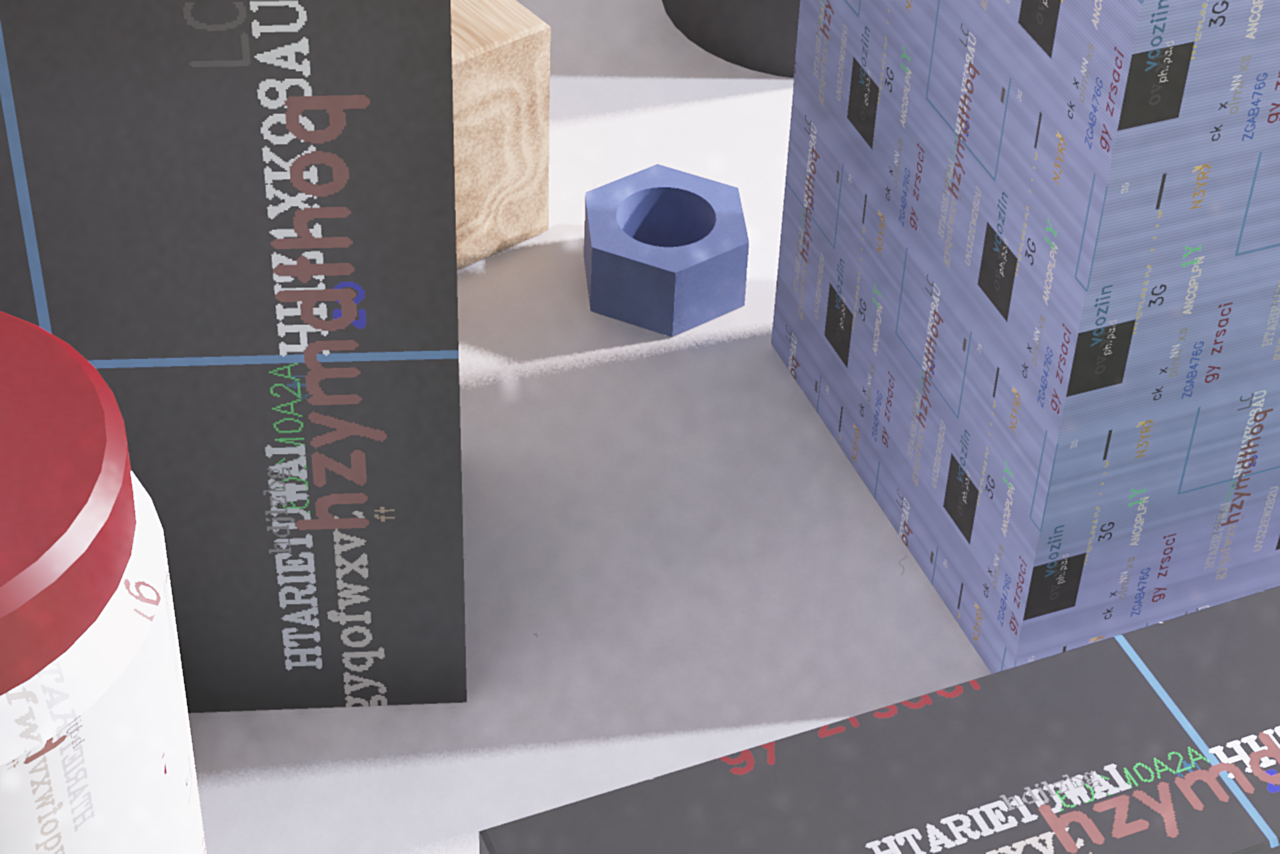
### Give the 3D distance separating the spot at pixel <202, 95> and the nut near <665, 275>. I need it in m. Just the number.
0.168

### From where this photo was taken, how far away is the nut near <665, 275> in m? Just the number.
0.497

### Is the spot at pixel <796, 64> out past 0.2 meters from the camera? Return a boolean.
true

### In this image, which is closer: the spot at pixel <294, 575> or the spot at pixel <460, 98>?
spot at pixel <294, 575>

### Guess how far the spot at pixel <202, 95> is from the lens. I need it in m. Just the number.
0.343

